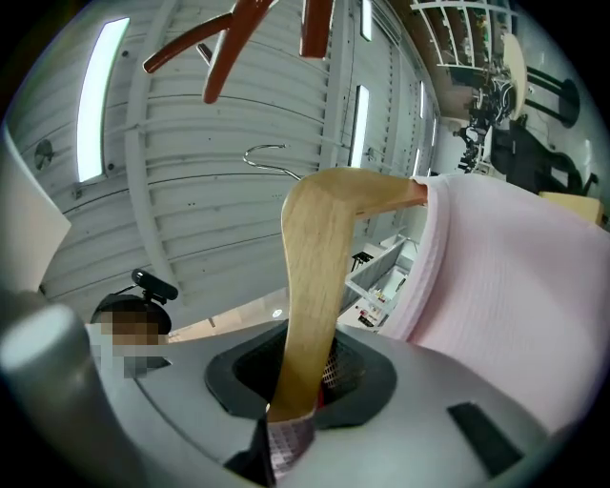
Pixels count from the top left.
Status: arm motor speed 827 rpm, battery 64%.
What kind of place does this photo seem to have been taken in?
It looks like a large indoor workspace with a ribbed metal ceiling and long strip lights.

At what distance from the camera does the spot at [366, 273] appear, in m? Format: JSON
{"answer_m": 1.41}

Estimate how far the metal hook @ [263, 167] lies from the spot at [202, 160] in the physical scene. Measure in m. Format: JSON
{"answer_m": 0.58}

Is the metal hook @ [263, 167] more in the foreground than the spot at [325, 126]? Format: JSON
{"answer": true}

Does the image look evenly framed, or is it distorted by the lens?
It has strong fisheye distortion, with curved lines and dark corners.

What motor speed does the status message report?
The reported arm motor speed is 827 rpm.

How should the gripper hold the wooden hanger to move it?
Grip it firmly and keep it level.

